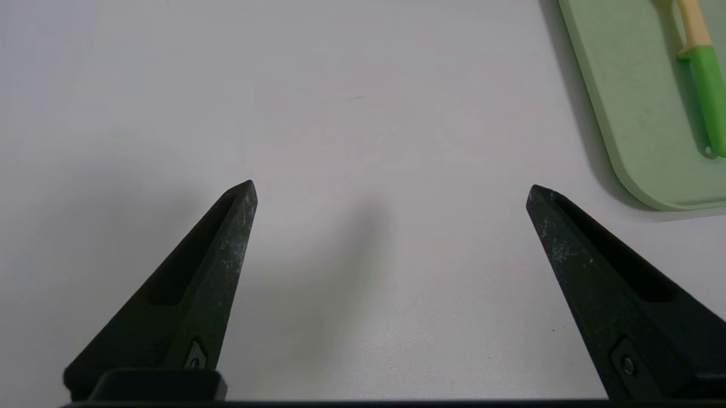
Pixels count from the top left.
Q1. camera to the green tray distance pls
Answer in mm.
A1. approx. 237 mm

